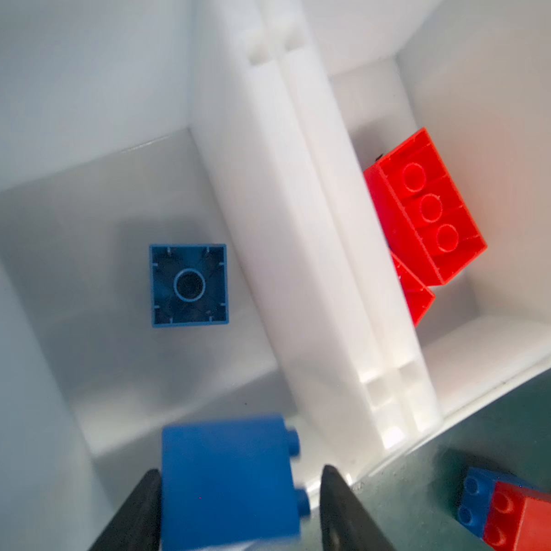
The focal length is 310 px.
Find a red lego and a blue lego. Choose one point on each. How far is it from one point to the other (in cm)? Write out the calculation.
Red lego: pixel (434, 236), depth: about 15.3 cm
Blue lego: pixel (232, 498), depth: about 7.9 cm
Gap across the image: about 12.3 cm
Depth gap = 15.3 - 7.9 = 7.4 cm
Straight-line distance = sqrt(gap across the image^2 + depth gap^2) = sqrt(12.3^2 + 7.4^2) = 14.4 cm
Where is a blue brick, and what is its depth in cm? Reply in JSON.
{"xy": [480, 480], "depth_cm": 17.7}
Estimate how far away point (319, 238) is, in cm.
8.4
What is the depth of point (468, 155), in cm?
15.5
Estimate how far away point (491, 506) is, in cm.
16.7
